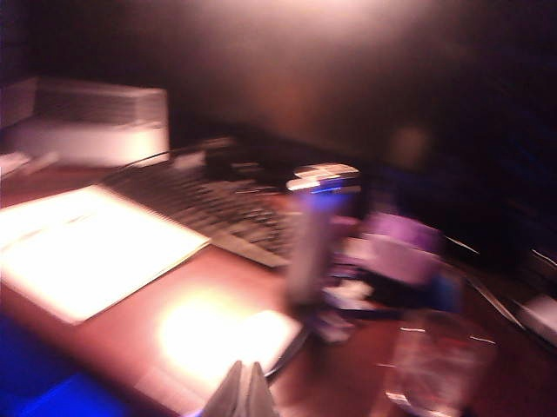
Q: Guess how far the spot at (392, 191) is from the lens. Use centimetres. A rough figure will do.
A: 82 cm from the camera.
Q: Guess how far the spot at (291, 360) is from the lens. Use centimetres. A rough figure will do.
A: 48 cm from the camera.
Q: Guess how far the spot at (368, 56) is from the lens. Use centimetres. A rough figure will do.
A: 75 cm from the camera.
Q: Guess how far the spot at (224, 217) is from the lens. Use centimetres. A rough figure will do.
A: 73 cm from the camera.
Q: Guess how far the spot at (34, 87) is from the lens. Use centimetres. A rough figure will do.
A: 90 cm from the camera.
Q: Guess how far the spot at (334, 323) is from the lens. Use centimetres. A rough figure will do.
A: 54 cm from the camera.
